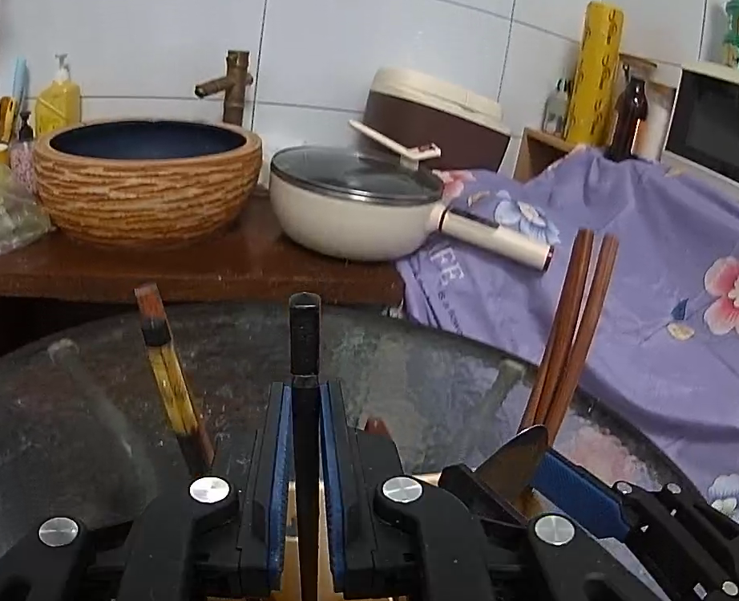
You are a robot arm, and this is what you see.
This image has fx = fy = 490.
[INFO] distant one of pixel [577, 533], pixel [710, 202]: pixel [710, 202]
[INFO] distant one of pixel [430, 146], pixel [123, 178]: pixel [430, 146]
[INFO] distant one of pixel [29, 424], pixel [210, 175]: pixel [210, 175]
